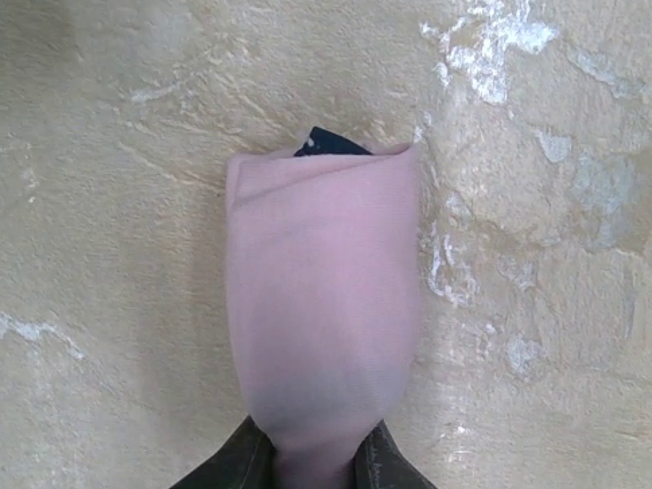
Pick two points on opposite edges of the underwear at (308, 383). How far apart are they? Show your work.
Physical size ≈ 3.2 cm
Edges: (240, 383), (404, 383)
Size in the image = 404 - 240 = 164 px
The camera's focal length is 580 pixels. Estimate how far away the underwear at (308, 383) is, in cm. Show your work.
Depth = focal length × physical size / size in the image = 580 × 3.2 / 164 = 11.3 cm
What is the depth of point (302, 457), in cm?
10.5
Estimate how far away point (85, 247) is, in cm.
13.3
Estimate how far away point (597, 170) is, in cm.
14.5
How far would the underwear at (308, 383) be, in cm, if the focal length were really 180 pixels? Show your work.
Depth = focal length × physical size / size in the image = 180 × 3.2 / 164 = 3.5 cm
